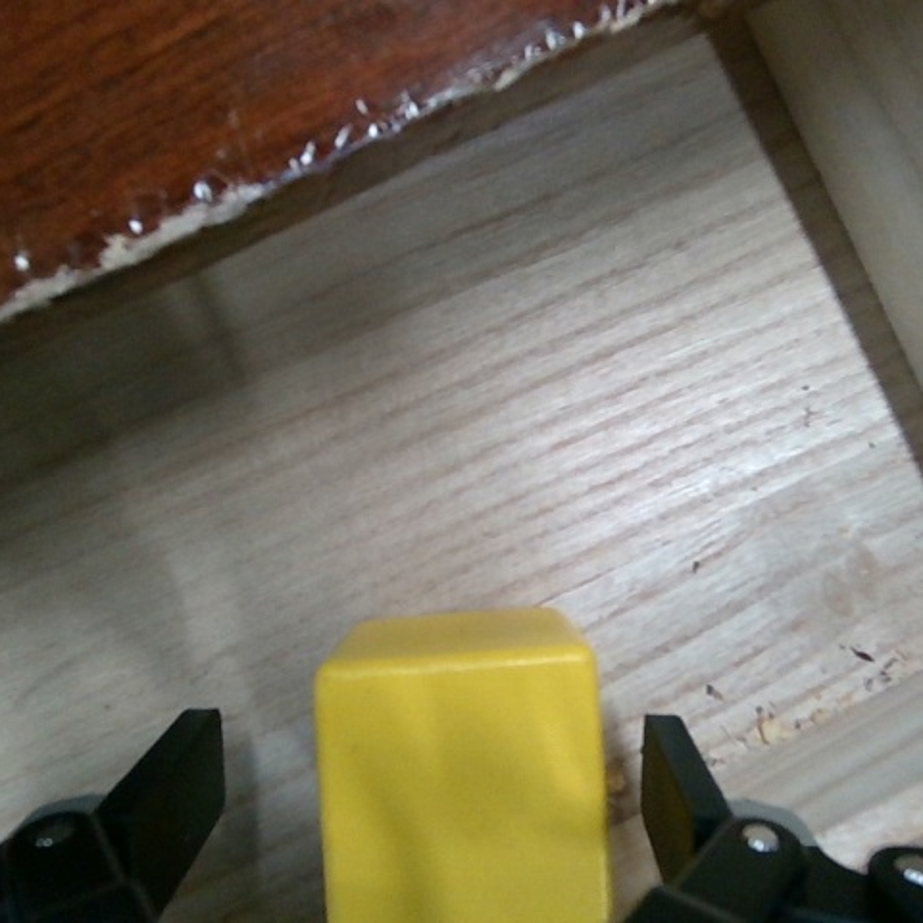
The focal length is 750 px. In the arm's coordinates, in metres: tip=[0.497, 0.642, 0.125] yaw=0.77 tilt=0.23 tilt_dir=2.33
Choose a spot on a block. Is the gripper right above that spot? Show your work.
Block: pixel (464, 768)
Where the gripper would land: (440, 735)
Offset right in the image: about 0.006 m
Offset up in the image: about 0.004 m
Image right, in the arm's axes = (cos(yaw), sin(yaw)) = (cos(0.77), sin(0.77)) = (0.718, 0.696)
Image up, in the arm's axes = (-sin(yaw), cos(yaw)) = (-0.696, 0.718)
Move = offset right * image right + offset up * image up = 0.006 * (0.718, 0.696) + 0.004 * (-0.696, 0.718) = (0.002, 0.007) m
Goal = tip + move = (0.497, 0.642) + (0.002, 0.007) = (0.499, 0.649) m
Length of the move = sqrt(0.002^2 + 0.007^2) = 0.007 m
Lined up (within 0.02 m)? 0.007 < 0.02, so yes
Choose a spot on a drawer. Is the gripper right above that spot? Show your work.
Drawer: pixel (541, 424)
Where the gripper would land: (440, 735)
Offset right in the image: about 0.024 m
Offset up in the image: about 0.070 m
Image right, in the arm's axes = (cos(yaw), sin(yaw)) = (cos(0.77), sin(0.77)) = (0.718, 0.696)
Image up, in the arm's axes = (-sin(yaw), cos(yaw)) = (-0.696, 0.718)
Move = offset right * image right + offset up * image up = 0.024 * (0.718, 0.696) + 0.070 * (-0.696, 0.718) = (-0.031, 0.067) m
Goal = tip + move = (0.497, 0.642) + (-0.031, 0.067) = (0.466, 0.709) m
Length of the move = sqrt((-0.031)^2 + 0.067^2) = 0.074 m
Lined up (within 0.02 m)? 0.074 >= 0.02, so no
